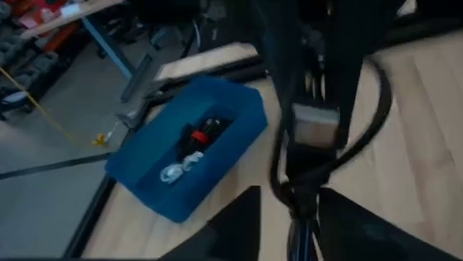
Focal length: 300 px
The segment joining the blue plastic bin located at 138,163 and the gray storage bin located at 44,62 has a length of 183.9 inches.
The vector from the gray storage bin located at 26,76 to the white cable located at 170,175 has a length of 182.1 inches.
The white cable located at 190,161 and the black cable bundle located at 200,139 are 2.6 inches apart.
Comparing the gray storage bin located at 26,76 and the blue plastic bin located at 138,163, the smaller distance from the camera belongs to the blue plastic bin.
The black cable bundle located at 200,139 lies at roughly 21.6 inches from the camera.
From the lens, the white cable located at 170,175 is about 20.6 inches away.
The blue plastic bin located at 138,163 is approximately 10.8 inches in width.
